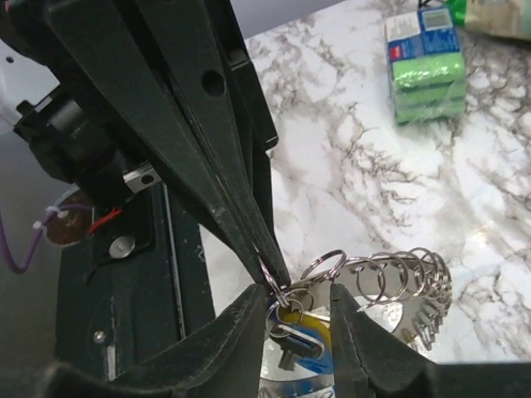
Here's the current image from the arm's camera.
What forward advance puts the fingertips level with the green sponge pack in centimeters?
34.1 centimetres.

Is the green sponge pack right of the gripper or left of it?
Right.

